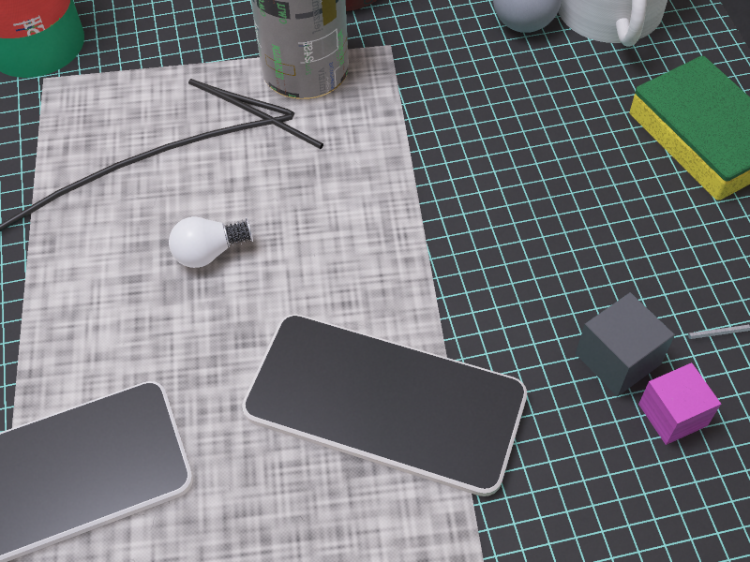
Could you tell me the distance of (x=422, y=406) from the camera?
0.595 m

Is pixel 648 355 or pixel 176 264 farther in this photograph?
pixel 176 264

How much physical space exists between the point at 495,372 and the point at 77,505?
25.6 centimetres

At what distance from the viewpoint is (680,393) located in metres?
0.575

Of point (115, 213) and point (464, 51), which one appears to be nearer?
point (115, 213)

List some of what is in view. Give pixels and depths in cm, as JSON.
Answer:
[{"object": "block", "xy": [623, 344], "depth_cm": 58.5}]

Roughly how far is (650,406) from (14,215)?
0.436 metres

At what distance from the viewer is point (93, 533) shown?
56.4 centimetres

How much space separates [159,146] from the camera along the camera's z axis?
716 mm

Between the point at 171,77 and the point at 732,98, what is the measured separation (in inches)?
16.21

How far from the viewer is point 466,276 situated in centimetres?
65.7

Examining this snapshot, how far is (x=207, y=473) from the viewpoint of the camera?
1.912 feet

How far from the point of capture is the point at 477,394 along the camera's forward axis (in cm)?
59.9

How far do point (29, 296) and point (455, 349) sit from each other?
0.279 meters

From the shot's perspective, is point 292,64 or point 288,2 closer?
point 288,2

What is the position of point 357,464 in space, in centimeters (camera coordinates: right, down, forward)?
(-1.0, 10.7, 58.5)

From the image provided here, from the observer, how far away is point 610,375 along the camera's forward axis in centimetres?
59.9

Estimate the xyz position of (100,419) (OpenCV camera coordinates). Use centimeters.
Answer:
(-16.3, 8.2, 59.4)
